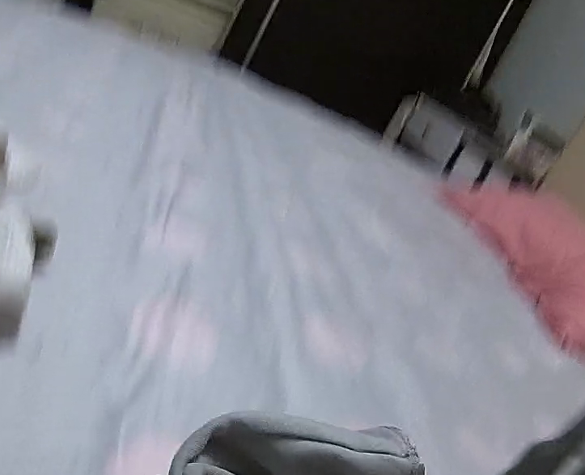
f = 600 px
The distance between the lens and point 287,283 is sixty-three centimetres.
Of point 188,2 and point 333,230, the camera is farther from point 188,2.
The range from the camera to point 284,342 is fifty-three centimetres.
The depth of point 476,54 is two hundred fifty-eight centimetres.
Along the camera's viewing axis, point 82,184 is sixty centimetres out.
